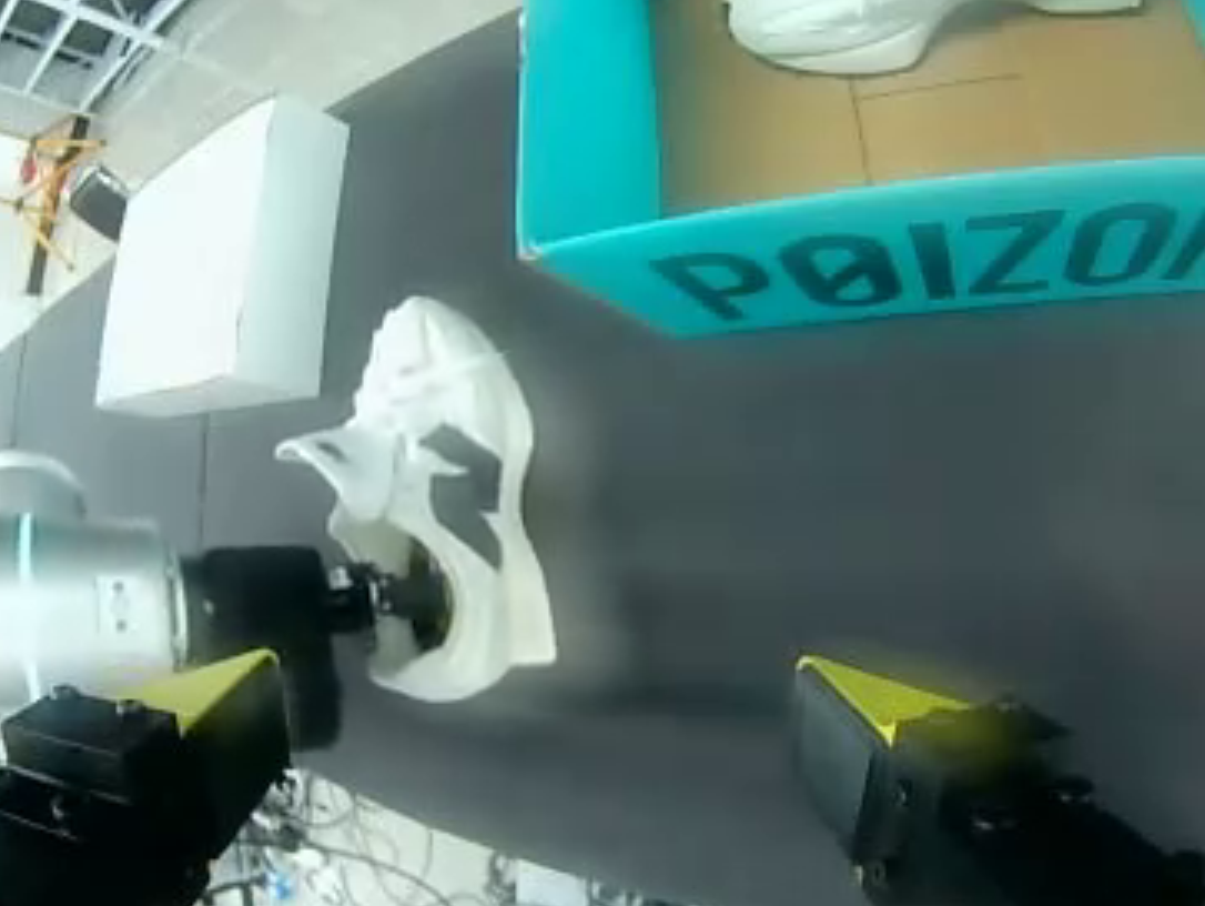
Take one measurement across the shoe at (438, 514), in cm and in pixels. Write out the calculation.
Actual size ≈ 24.4 cm
Endpoints: (369, 353), (506, 671)
Size in the image = √((506 - 369)² + (671 - 353)²) = 346 px
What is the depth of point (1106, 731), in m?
0.26
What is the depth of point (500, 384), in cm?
49.0
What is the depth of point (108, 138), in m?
3.76
